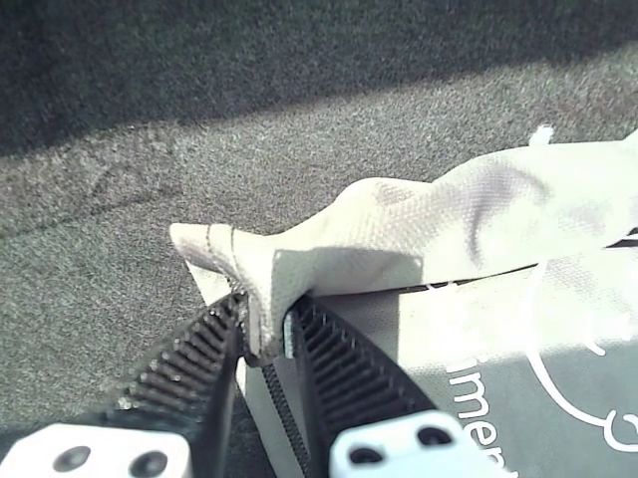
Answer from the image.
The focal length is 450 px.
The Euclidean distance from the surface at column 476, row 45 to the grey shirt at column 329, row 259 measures 10.4 cm.
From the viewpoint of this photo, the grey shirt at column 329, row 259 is 14.4 cm away.
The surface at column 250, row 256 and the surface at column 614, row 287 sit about 14.2 cm from each other.
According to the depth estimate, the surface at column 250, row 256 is 13.5 cm from the camera.
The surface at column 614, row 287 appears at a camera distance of 17.5 cm.
